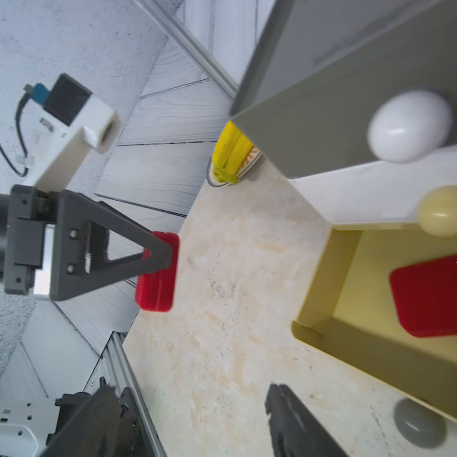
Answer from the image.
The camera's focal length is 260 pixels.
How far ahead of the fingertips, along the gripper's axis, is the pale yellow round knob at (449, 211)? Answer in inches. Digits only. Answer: 2.9
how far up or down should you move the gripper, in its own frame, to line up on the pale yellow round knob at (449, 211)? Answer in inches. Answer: up by 1.5
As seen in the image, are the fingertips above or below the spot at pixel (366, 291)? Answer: below
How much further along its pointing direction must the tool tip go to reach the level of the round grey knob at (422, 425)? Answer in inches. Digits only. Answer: 1.7
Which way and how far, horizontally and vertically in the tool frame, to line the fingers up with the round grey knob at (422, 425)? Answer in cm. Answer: right by 15.7 / down by 9.5
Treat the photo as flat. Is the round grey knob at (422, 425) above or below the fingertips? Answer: below
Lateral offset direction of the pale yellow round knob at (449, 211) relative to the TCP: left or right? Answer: right
